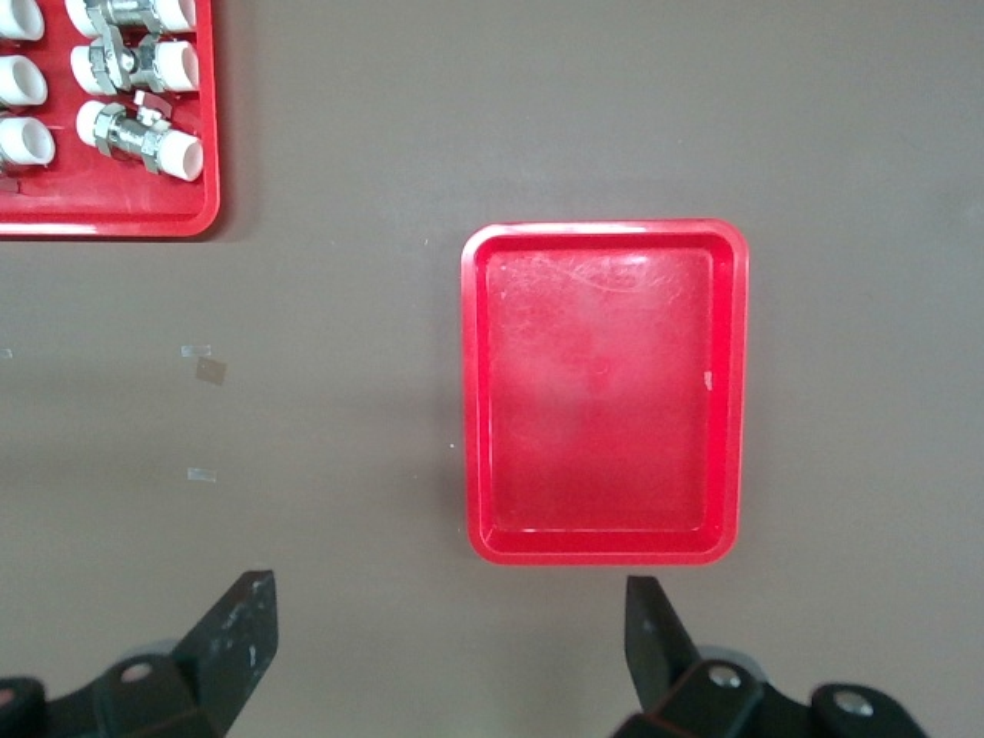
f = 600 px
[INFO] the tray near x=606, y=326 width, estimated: 0.261 m
